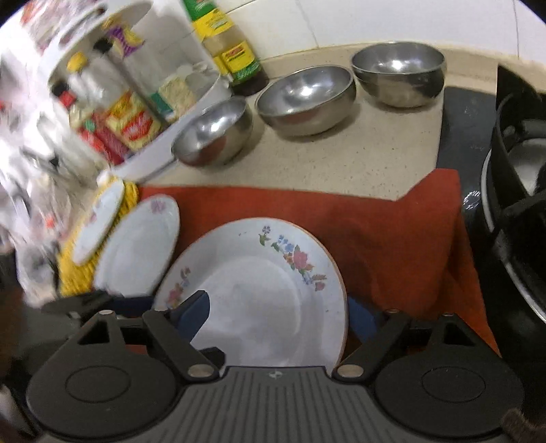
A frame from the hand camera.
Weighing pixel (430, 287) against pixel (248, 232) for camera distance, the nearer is pixel (430, 287).
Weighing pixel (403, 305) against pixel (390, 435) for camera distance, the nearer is pixel (390, 435).
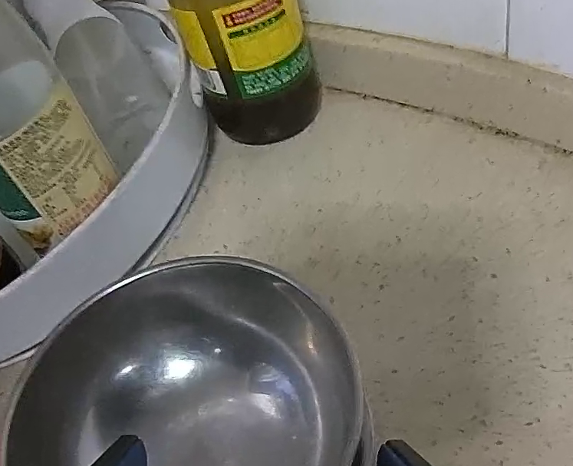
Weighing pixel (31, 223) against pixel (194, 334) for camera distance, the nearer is pixel (194, 334).
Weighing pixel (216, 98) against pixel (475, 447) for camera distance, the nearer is pixel (475, 447).
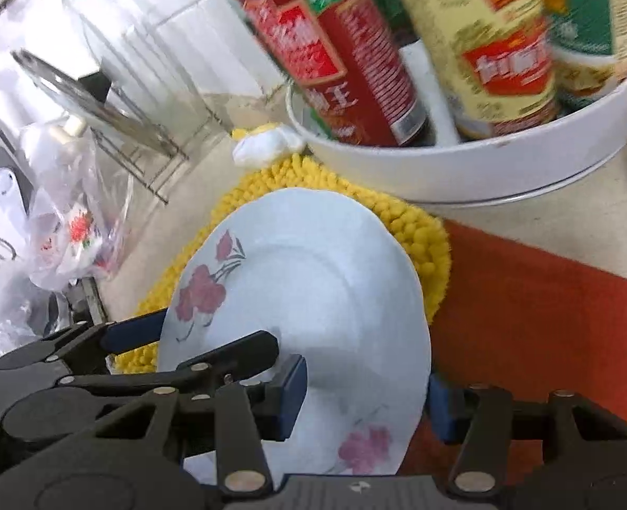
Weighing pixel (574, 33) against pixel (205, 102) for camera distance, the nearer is pixel (574, 33).
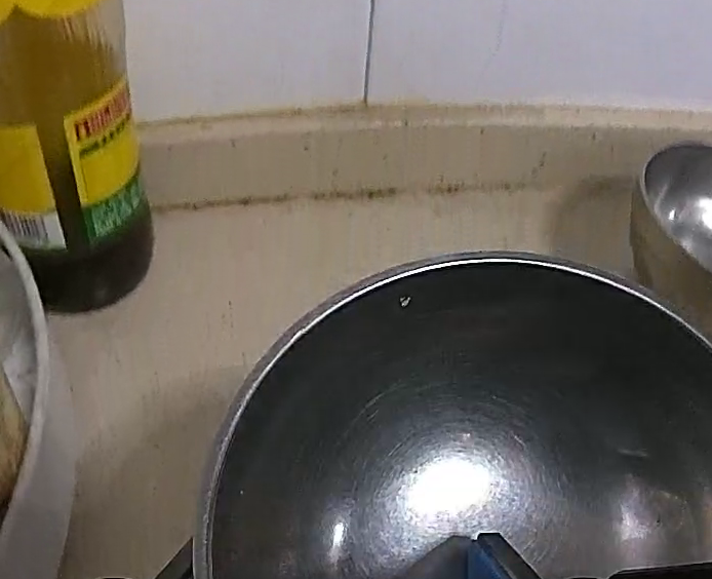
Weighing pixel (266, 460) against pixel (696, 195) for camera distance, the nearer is pixel (266, 460).
